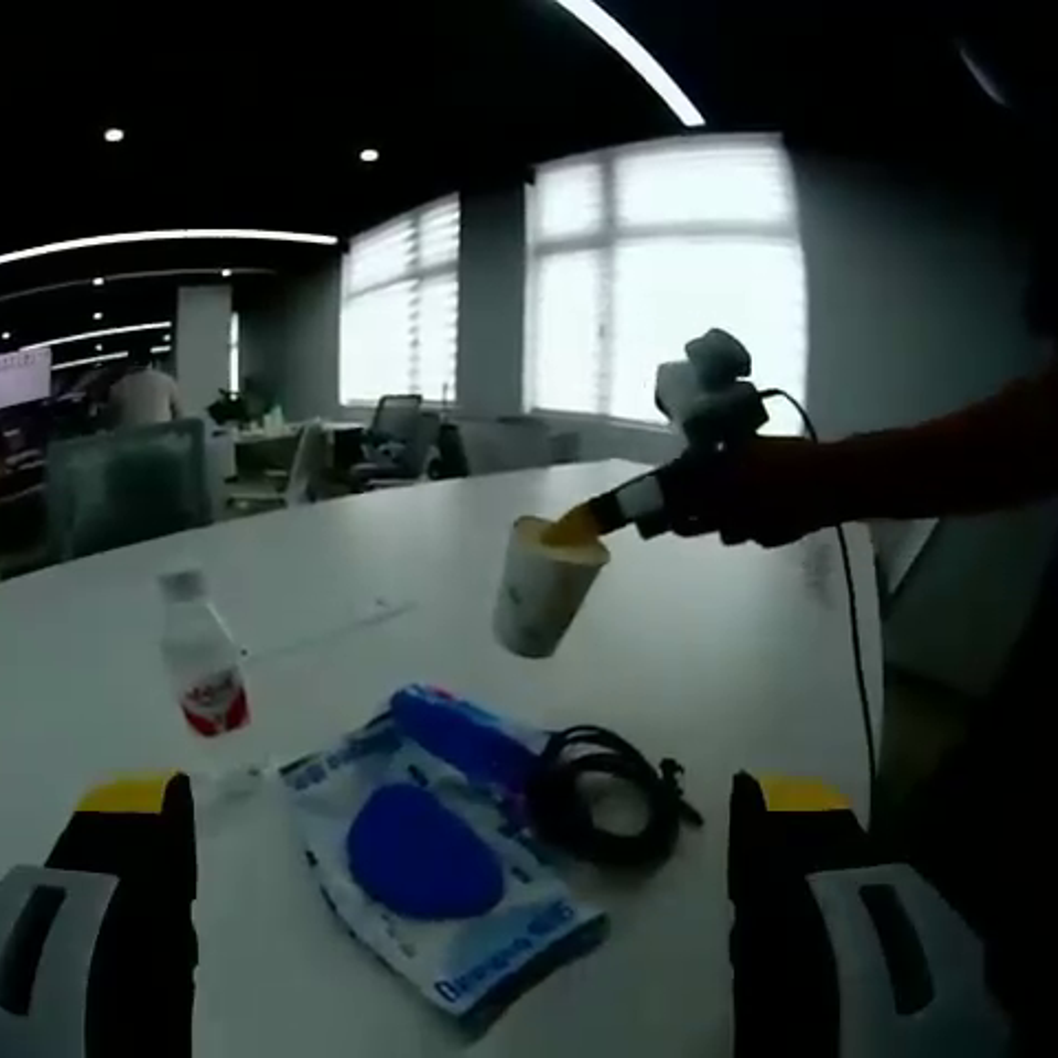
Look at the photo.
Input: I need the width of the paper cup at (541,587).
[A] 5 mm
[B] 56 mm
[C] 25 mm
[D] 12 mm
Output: B
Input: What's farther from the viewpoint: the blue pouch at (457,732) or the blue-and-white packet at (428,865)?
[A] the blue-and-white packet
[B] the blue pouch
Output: B
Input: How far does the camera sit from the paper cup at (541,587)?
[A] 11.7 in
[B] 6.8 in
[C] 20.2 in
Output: A
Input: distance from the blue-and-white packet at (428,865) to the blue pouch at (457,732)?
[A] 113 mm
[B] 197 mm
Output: A
